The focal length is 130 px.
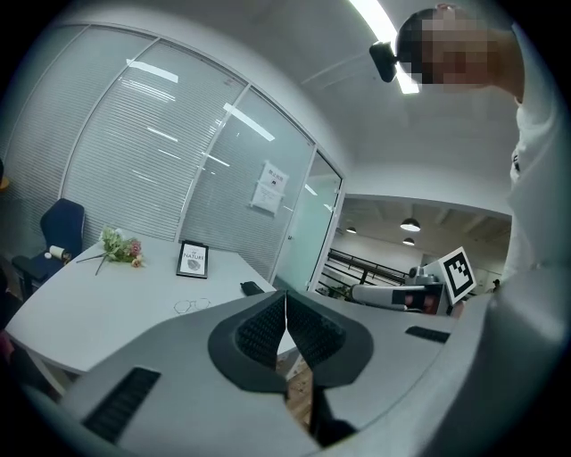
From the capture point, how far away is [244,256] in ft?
4.41

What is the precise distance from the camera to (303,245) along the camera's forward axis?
82.67 inches

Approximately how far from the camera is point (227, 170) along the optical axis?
1.09 metres

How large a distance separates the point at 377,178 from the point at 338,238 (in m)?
2.91

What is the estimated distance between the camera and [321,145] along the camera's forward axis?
71.49 inches

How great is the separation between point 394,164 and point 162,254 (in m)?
3.33

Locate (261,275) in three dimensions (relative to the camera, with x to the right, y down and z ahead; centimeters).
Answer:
(-27.5, 59.2, 153.4)

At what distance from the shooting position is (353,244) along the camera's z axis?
181.98 inches

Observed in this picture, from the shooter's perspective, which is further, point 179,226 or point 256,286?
point 179,226

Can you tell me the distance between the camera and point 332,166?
7.044 feet

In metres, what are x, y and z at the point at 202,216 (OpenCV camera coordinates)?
(-0.693, -0.078, 1.022)

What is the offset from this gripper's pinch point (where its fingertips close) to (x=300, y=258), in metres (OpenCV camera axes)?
(0.236, 0.471, 2.002)

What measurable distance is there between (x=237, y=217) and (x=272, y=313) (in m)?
1.24

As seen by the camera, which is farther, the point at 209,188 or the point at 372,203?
the point at 372,203

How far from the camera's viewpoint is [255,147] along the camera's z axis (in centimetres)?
121.0

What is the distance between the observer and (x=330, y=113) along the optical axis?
1.86m

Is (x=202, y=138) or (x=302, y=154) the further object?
(x=302, y=154)

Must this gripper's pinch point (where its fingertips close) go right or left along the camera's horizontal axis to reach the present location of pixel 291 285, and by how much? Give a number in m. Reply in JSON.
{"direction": "right", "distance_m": 0.097}

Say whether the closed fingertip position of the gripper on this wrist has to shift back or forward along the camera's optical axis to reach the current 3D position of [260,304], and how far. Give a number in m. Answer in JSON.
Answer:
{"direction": "back", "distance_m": 0.028}

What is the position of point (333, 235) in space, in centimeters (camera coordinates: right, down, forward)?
(89.9, 17.7, 242.3)

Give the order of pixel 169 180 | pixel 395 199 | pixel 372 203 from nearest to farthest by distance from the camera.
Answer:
1. pixel 169 180
2. pixel 395 199
3. pixel 372 203

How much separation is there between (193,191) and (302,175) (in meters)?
1.28

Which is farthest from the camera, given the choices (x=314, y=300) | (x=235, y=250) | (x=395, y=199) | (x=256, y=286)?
(x=395, y=199)

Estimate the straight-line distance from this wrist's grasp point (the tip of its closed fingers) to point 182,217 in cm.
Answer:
114.3

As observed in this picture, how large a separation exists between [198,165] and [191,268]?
0.81 metres

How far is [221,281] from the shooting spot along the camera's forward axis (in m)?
0.65

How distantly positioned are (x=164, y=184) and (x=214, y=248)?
67.7 centimetres
